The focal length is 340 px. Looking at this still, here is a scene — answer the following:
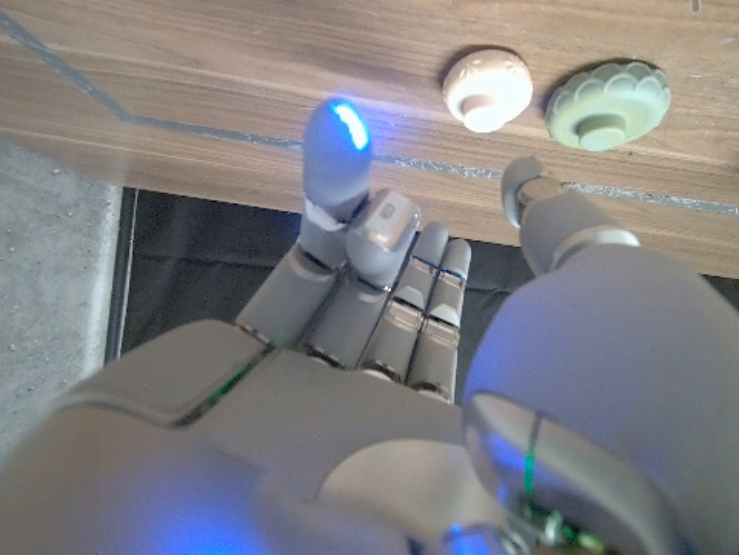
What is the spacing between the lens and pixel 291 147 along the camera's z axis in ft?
1.108

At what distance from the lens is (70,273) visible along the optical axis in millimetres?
568

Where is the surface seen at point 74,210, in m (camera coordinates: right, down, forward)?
(-0.438, -0.092, 0.562)

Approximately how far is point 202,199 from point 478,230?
46.9 centimetres

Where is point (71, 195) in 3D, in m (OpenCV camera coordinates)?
(-0.436, -0.111, 0.554)

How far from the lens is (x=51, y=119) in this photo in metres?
0.372

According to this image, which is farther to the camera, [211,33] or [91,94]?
[91,94]

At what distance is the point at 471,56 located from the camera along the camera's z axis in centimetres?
18.0

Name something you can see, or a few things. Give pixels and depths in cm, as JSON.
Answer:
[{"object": "green disc", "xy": [607, 105], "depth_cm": 17.7}]

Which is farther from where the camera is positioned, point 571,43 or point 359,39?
point 359,39

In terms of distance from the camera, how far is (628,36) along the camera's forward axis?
0.510ft

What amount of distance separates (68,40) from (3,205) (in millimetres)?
340

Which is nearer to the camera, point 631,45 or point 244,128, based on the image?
point 631,45

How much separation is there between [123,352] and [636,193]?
779 mm

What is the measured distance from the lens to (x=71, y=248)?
0.565 metres

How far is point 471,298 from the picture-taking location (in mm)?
581

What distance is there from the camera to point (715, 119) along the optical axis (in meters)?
0.196

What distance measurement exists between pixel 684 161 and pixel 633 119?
0.359 ft
